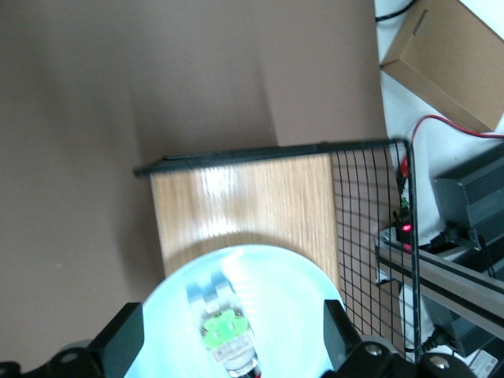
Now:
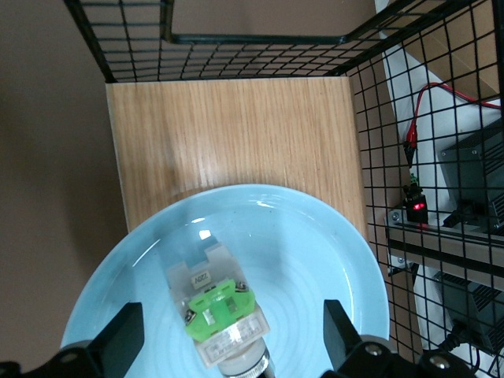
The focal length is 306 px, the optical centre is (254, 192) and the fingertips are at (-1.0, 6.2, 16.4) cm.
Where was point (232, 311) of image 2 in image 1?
[231, 330]
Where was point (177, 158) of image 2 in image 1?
[199, 222]
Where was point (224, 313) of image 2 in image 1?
[226, 332]
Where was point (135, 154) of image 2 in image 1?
[170, 220]
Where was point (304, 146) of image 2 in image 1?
[291, 208]
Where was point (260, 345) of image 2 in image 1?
[250, 352]
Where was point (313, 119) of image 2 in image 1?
[299, 188]
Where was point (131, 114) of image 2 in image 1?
[168, 193]
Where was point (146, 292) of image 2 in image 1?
[176, 312]
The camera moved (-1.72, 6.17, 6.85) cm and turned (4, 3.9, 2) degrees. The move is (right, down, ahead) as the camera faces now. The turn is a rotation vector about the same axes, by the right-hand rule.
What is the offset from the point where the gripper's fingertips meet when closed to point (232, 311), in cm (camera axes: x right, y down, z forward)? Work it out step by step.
Same point in image 1: (231, 330)
Lens distortion: small
With the camera's turn undone = (231, 330) rotated by (-4, -3.9, -2) degrees = (214, 359)
Parallax in y = 359 − 311 = 48 px
Pixels from centre = 359 − 192 = 167 px
Depth = (focal length × move down − pixels from centre × move ahead) ÷ parallax = (306 × 6.17 − 167 × 6.85) ÷ 48 = (1888.02 − 1143.95) ÷ 48 = 744.07 ÷ 48 = 15.5 cm
Right of the camera = (x − centre x) × depth ÷ focal length = (232 − 254) × 15.5 ÷ 306 = -1.1 cm
Down from the camera = (y − centre y) × depth ÷ focal length = (311 − 192) × 15.5 ÷ 306 = 6.0 cm
From the fingertips = (right, down, depth) − fingertips = (-1.1, 6.0, 15.5) − (-1.0, 6.2, 16.4) = (-0.1, -0.2, -0.9) cm
Would closing now pinch that exact spot? yes
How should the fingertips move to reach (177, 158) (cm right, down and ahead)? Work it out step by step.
Same point in image 1: (199, 222)
Lens distortion: small
With the camera's turn undone = (199, 222) rotated by (-4, -3.9, -2) degrees = (178, 247)
Parallax in y = 247 − 158 = 89 px
Pixels from centre = 247 − 192 = 55 px
Depth = (focal length × move down − pixels from centre × move ahead) ÷ parallax = (306 × 6.17 − 55 × 6.85) ÷ 89 = (1888.02 − 376.75) ÷ 89 = 1511.27 ÷ 89 = 17.0 cm
Right of the camera = (x − centre x) × depth ÷ focal length = (177 − 254) × 17.0 ÷ 306 = -4.3 cm
Down from the camera = (y − centre y) × depth ÷ focal length = (158 − 192) × 17.0 ÷ 306 = -1.9 cm
From the fingertips = (right, down, depth) − fingertips = (-4.3, -1.9, 17.0) − (-1.0, 6.2, 16.4) = (-3.3, -8.1, 0.6) cm
Would closing now pinch that exact spot? no
